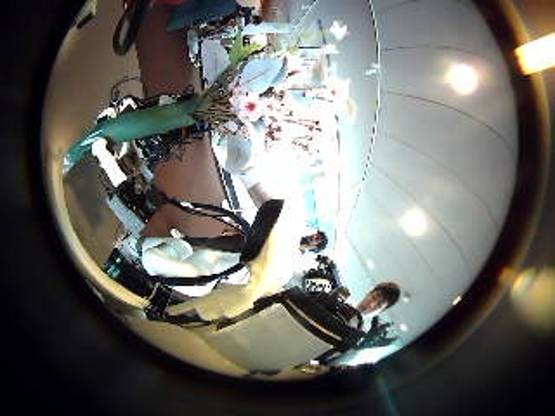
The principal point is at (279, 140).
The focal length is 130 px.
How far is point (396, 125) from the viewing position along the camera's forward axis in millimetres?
1398

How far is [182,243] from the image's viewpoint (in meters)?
0.260
